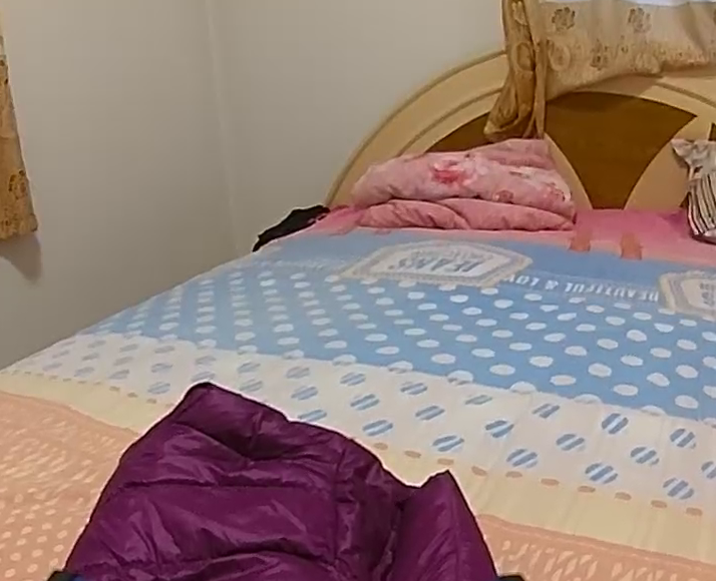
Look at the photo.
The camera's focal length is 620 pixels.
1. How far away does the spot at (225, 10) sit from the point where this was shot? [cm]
Approx. 230.3cm.
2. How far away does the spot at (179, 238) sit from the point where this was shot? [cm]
Approx. 230.7cm.
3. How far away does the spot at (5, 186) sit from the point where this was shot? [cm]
Approx. 156.9cm.
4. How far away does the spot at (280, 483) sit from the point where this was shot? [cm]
Approx. 34.2cm.
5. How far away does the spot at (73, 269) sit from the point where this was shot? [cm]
Approx. 188.1cm.
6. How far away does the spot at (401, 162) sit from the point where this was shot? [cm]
Approx. 164.7cm.
